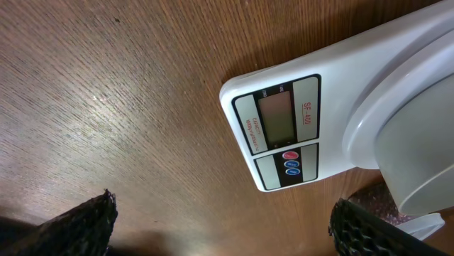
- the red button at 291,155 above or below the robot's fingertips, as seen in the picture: Above.
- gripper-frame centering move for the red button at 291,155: Right 56 millimeters and down 37 millimeters.
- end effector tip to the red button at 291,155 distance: 120 millimeters.
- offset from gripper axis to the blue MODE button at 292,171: Right 64 millimeters and down 63 millimeters.
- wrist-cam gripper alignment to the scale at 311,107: Right 58 millimeters and up 16 millimeters.
